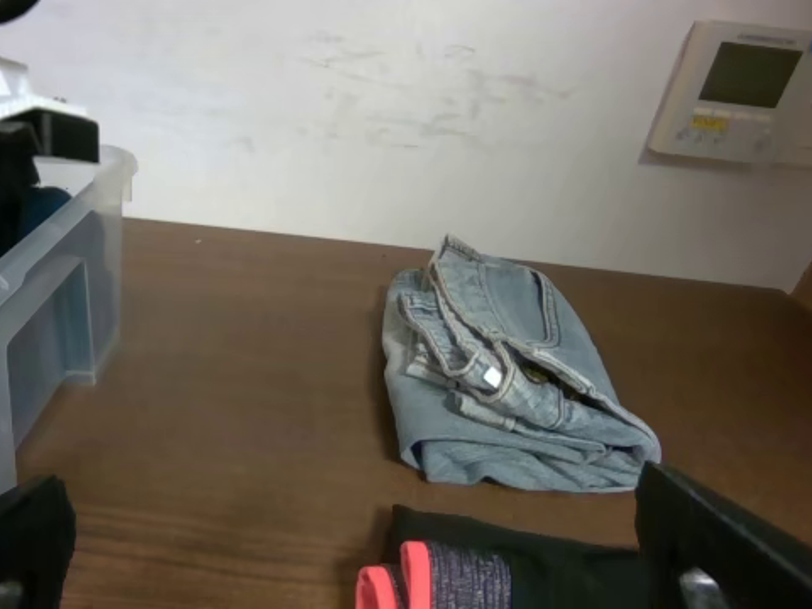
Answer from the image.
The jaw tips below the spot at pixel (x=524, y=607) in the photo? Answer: no
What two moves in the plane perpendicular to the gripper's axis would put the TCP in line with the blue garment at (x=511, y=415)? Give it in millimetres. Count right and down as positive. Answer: 104, 122
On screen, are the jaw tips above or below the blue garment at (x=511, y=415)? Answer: below
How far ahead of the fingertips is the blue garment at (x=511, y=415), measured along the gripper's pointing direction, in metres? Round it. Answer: 0.19
